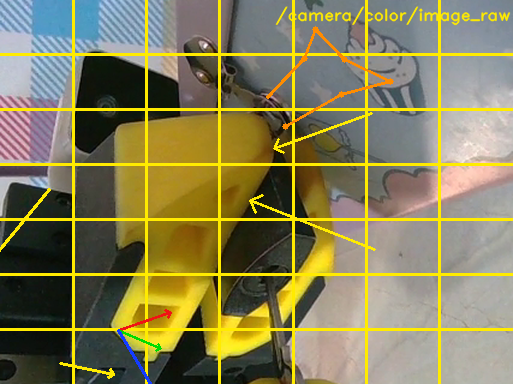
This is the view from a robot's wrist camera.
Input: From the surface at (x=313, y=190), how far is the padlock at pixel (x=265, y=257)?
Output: They're about 0.8 inches apart.
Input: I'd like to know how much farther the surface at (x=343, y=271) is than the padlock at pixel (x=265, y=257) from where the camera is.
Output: The surface at (x=343, y=271) sits 11.3 inches further back.
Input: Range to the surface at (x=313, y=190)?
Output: The depth is 4.3 inches.
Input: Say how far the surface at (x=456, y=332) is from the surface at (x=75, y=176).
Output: Looks like 7.6 inches.
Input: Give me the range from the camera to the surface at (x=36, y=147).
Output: The camera is 26.8 inches from the surface at (x=36, y=147).
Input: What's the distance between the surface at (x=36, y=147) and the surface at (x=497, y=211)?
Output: Best guess: 25.0 inches.
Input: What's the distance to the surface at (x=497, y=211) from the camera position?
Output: It's roughly 8.1 inches from the lens.
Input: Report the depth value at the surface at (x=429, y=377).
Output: Estimated at 9.9 inches.
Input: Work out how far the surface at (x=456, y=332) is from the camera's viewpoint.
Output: Approximately 9.0 inches.
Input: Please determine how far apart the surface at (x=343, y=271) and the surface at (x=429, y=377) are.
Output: About 5.7 inches apart.
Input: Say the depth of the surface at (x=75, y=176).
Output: About 7.1 inches from the camera.
